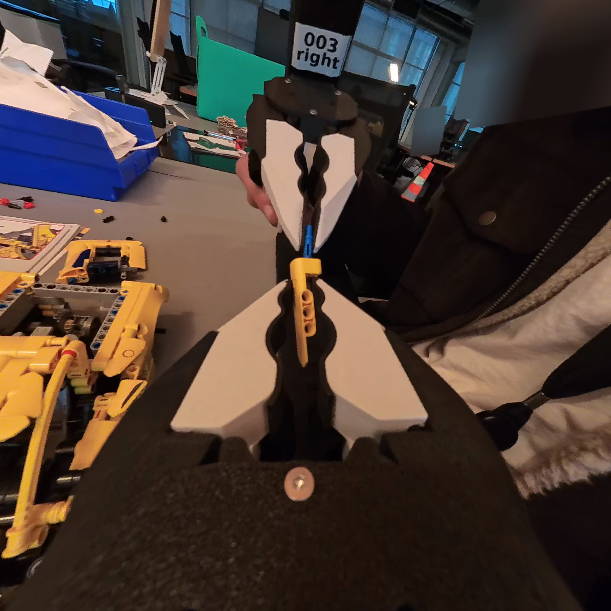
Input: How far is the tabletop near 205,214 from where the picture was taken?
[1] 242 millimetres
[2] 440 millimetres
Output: [2]
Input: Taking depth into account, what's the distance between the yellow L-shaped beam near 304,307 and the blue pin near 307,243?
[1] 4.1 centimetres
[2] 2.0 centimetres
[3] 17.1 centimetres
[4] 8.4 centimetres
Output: [1]
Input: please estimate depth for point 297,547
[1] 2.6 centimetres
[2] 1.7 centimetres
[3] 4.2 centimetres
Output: [3]
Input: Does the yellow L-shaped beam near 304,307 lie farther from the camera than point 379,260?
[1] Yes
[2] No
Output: [2]
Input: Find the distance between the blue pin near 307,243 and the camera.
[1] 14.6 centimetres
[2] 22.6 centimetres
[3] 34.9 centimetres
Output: [1]
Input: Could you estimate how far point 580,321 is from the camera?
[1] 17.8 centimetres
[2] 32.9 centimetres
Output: [1]
